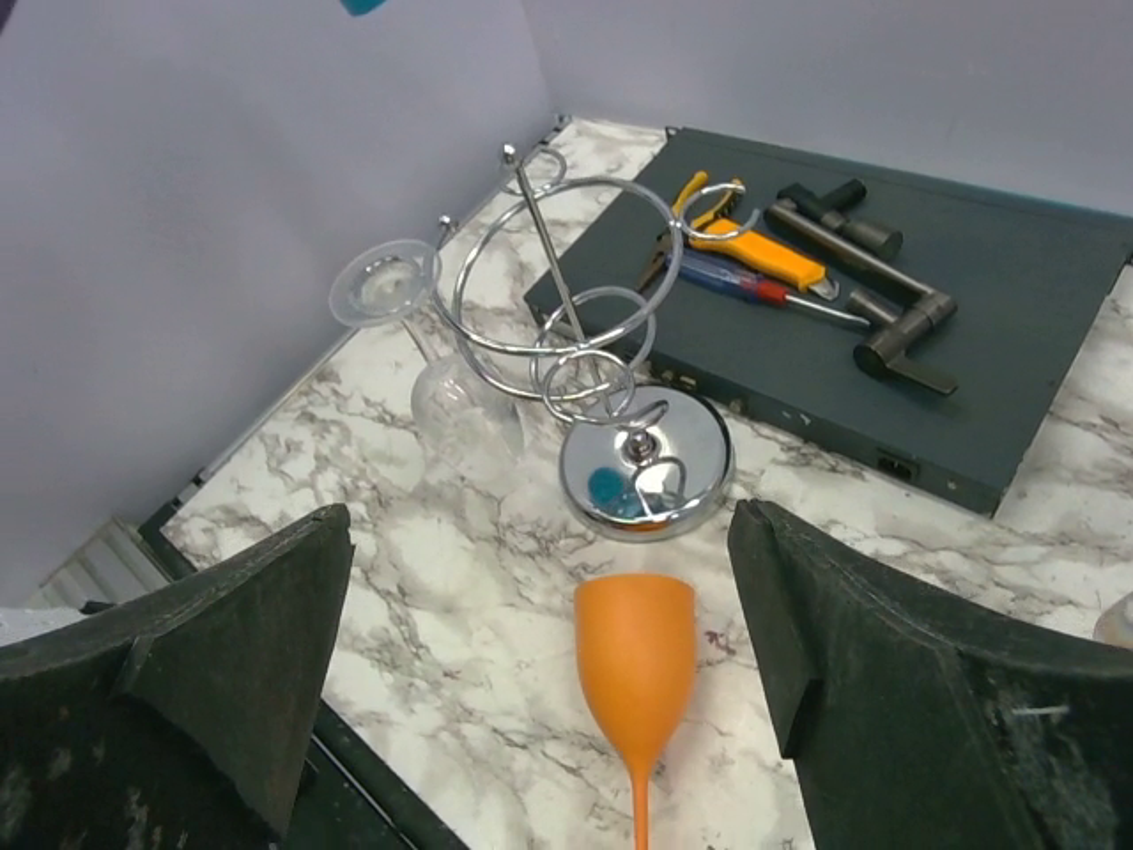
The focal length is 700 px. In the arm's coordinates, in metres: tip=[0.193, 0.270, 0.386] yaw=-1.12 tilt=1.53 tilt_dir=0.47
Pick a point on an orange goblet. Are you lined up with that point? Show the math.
Orange goblet: pixel (634, 627)
Where the gripper would land if lowered straight down: (713, 811)
Offset right in the image ≈ -0.031 m
Offset up in the image ≈ 0.095 m
Image right, in the arm's axes = (cos(yaw), sin(yaw)) = (cos(-1.12), sin(-1.12)) = (0.436, -0.900)
Image up, in the arm's axes = (-sin(yaw), cos(yaw)) = (0.900, 0.436)
Move = offset right × image right + offset up × image up = -0.031 × (0.436, -0.900) + 0.095 × (0.900, 0.436) = (0.072, 0.069) m
Target = tip + move = (0.193, 0.270) + (0.072, 0.069) = (0.265, 0.339) m
Distance to move = √(0.072² + 0.069²) = 0.100 m
Lined up (within 0.02 m)? 0.100 ≥ 0.02, so no
